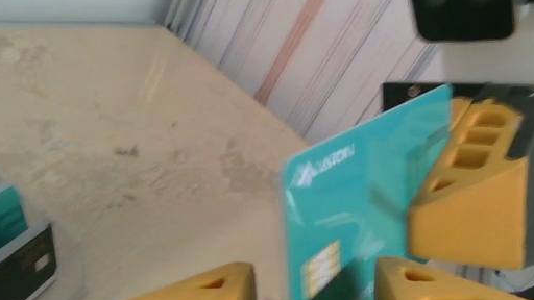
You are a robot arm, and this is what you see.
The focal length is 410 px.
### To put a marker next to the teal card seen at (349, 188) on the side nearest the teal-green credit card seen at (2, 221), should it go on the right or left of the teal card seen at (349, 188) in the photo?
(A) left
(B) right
(A) left

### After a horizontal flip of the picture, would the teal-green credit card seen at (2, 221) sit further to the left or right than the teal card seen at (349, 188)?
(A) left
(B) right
(B) right

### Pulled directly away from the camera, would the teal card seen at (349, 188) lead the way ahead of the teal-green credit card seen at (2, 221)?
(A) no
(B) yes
(A) no

